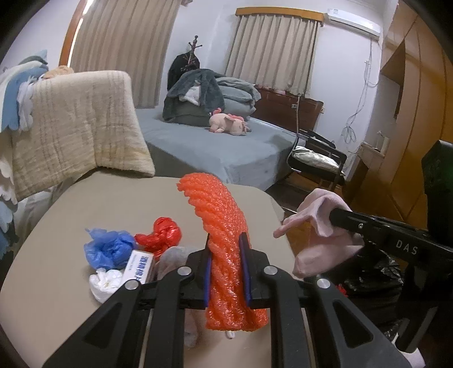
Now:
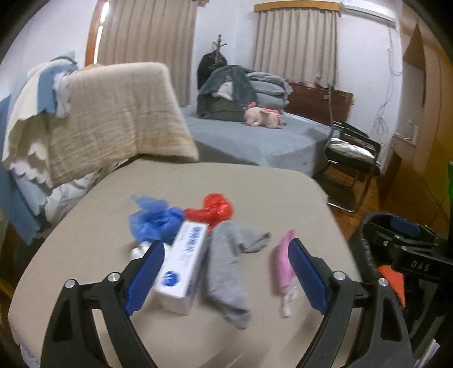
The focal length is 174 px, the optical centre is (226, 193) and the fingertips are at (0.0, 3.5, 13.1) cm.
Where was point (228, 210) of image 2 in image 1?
[176, 235]
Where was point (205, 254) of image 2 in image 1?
[152, 280]
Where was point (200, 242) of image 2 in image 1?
[145, 272]
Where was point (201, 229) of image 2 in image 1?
[146, 260]
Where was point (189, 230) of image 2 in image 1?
[137, 260]
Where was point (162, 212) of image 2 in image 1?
[113, 241]
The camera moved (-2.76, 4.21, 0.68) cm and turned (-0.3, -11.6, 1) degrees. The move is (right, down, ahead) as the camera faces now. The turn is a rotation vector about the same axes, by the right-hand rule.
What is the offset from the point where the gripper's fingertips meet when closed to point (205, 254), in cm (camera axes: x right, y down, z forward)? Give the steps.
In image 1: (152, 280)
Lens distortion: too large to triangulate
Depth: about 21.3 cm
Right of the camera: about -2.8 cm
Down from the camera: about 7.9 cm
Offset = (right, down, depth) - fingertips = (-2.8, 7.9, 21.3) - (0.0, 3.5, 13.1) = (-2.8, 4.4, 8.2) cm
Between the fingers? no
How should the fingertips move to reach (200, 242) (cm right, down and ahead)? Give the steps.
In image 1: (145, 272)
Lens distortion: too large to triangulate
Depth: about 18.9 cm
Right of the camera: about -3.0 cm
Down from the camera: about 5.6 cm
Offset = (right, down, depth) - fingertips = (-3.0, 5.6, 18.9) - (0.0, 3.5, 13.1) = (-3.0, 2.1, 5.8) cm
Between the fingers? no
